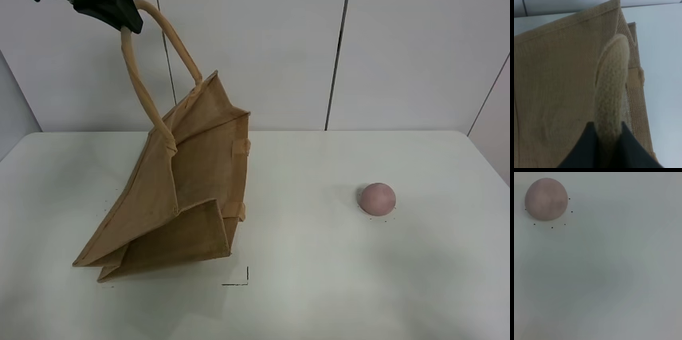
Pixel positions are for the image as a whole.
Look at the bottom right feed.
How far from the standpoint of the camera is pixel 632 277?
438 mm

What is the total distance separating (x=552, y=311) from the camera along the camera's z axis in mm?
394

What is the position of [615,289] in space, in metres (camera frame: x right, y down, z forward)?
(0.023, 0.045, 0.423)

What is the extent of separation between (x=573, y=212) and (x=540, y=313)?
18.4 centimetres

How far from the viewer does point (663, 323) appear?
401 mm

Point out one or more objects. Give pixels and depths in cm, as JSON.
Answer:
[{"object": "peach", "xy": [545, 198], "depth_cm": 45.6}]

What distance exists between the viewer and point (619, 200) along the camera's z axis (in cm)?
53.0

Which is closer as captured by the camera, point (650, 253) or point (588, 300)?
point (588, 300)

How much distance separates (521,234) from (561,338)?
174 mm

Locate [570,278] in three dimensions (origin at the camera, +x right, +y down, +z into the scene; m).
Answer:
(-0.037, 0.031, 0.427)

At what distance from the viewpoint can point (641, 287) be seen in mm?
429

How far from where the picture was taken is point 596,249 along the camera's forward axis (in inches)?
18.18

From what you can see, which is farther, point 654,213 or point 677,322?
point 654,213

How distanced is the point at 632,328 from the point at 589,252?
0.126m

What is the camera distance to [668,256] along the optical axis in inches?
18.35

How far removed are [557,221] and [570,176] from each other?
112 mm

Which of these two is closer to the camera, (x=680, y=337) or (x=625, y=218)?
(x=680, y=337)

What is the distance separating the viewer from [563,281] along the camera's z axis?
42.3cm
